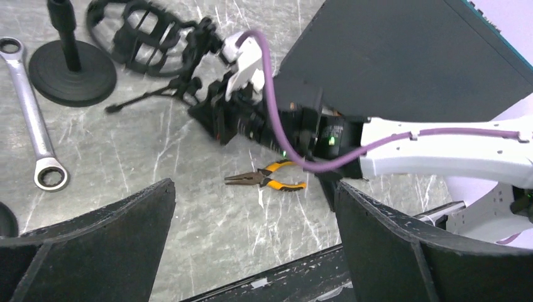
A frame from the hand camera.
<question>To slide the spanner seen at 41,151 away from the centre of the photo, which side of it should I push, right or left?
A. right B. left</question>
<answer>A</answer>
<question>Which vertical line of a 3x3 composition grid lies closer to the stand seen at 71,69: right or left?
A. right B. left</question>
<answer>B</answer>
